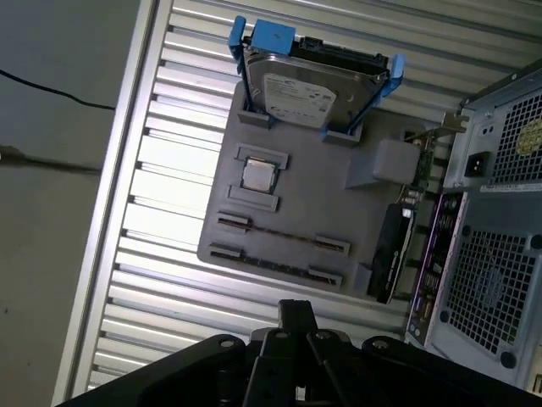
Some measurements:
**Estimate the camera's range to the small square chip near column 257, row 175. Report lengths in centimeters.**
36 centimeters

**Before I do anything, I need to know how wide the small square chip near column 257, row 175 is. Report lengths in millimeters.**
36 millimeters

